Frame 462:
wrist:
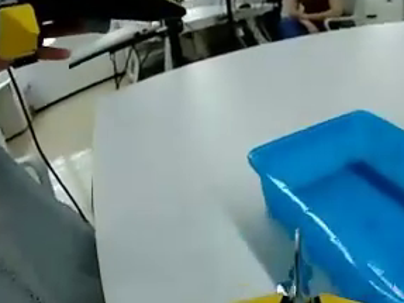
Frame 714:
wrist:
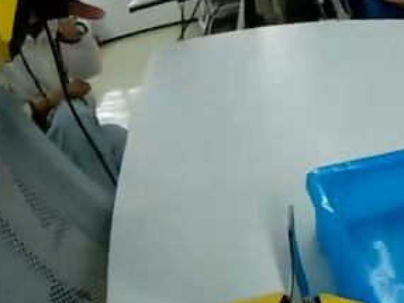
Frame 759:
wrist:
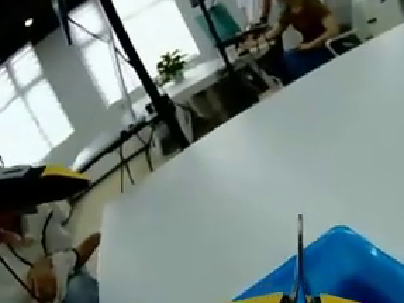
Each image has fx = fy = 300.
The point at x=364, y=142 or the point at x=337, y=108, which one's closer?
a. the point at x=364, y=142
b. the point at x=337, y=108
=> a. the point at x=364, y=142
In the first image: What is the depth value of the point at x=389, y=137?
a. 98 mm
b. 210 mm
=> b. 210 mm
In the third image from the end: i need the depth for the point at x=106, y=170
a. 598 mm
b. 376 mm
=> b. 376 mm
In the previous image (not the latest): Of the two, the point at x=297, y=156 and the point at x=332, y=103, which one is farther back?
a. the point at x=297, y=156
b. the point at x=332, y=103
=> b. the point at x=332, y=103
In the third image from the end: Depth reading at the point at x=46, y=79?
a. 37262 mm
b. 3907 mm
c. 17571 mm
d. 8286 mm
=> b. 3907 mm
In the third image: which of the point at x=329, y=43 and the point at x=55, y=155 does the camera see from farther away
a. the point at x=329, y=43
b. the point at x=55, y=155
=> b. the point at x=55, y=155
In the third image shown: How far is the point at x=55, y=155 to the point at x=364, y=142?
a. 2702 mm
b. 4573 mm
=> b. 4573 mm
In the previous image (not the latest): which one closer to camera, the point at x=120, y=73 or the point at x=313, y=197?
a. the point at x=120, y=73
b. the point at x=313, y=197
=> b. the point at x=313, y=197
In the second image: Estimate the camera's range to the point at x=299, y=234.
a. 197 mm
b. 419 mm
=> a. 197 mm
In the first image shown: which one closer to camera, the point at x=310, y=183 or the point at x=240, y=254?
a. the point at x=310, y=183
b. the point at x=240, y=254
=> b. the point at x=240, y=254
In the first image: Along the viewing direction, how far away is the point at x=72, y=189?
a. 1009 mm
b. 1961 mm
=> b. 1961 mm
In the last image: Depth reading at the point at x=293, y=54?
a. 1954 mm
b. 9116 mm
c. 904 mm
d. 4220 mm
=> a. 1954 mm
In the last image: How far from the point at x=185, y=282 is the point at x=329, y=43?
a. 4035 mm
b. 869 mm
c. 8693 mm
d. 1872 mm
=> d. 1872 mm
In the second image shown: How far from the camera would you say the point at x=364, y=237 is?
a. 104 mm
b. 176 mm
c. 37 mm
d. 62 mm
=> b. 176 mm
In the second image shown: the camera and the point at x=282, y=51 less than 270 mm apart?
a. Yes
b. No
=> b. No
